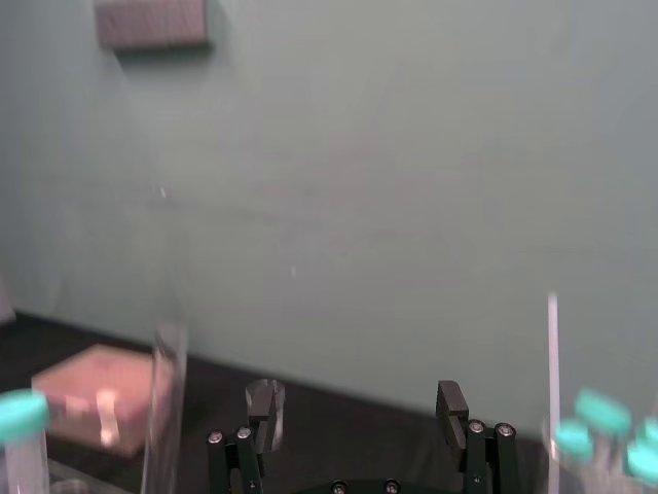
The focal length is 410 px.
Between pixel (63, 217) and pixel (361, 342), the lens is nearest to pixel (361, 342).
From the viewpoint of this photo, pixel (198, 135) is 0.829 m away.
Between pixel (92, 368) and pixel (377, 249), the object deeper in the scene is pixel (377, 249).
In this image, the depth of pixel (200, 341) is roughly 0.947 m.
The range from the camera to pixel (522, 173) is 0.640 m.
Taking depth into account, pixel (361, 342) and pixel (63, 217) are 0.811 m apart.
